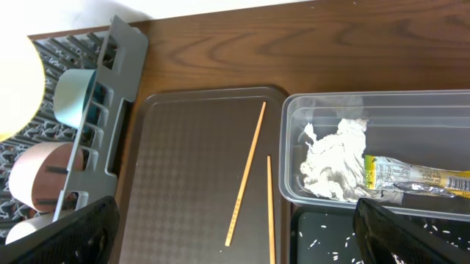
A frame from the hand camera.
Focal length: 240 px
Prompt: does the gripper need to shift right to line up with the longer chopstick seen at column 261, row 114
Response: yep

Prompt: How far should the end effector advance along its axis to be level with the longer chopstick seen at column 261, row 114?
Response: 0.313 meters

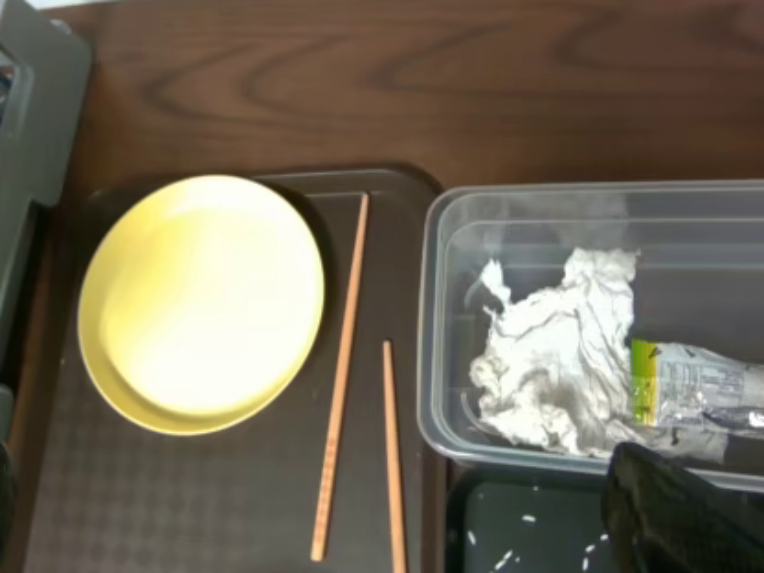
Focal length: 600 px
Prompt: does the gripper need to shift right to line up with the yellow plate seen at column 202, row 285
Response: nope

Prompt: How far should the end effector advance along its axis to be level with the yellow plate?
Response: 0.320 meters

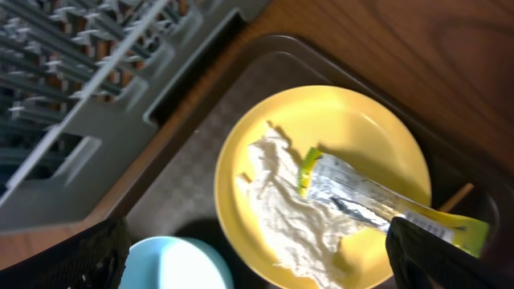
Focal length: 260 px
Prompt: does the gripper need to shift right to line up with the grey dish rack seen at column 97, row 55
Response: nope

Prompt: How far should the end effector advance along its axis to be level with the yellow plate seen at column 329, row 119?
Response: 0.162 meters

